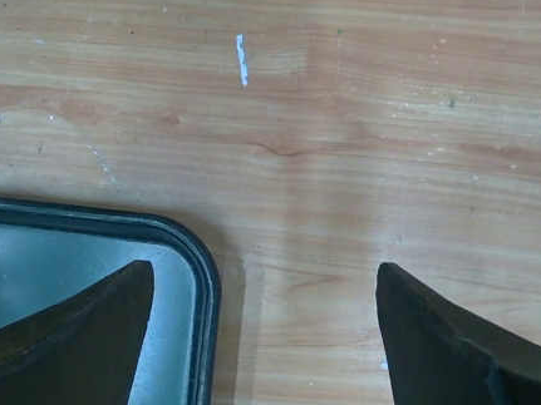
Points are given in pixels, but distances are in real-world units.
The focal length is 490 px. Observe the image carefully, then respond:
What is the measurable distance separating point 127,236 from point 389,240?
13.3cm

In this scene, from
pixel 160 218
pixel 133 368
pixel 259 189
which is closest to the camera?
pixel 133 368

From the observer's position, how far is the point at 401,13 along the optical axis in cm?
24.3

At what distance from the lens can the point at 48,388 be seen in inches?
3.33

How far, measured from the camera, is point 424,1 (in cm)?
24.2

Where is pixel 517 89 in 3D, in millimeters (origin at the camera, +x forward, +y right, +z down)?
(238, 123, -56)

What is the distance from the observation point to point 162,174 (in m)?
0.253

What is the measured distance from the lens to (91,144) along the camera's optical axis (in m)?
0.256

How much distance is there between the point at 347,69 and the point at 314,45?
0.067 ft

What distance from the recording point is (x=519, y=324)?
238 millimetres

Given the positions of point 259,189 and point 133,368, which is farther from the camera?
point 259,189

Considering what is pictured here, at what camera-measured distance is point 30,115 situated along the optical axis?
0.851 feet

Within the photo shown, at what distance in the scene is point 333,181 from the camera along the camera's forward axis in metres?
0.246

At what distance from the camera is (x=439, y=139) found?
0.791 ft

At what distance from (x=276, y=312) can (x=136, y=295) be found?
0.125 m

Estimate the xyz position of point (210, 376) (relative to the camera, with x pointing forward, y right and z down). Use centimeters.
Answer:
(22.7, -2.8, 8.1)

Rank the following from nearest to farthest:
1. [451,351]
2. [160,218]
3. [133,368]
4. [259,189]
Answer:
[451,351], [133,368], [160,218], [259,189]

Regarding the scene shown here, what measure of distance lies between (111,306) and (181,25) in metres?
0.180

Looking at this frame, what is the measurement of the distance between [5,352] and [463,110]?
224mm

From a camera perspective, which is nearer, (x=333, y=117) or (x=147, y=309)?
(x=147, y=309)

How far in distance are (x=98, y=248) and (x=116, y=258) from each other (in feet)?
0.035

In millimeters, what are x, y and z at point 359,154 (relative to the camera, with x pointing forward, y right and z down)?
(245, 45, -24)
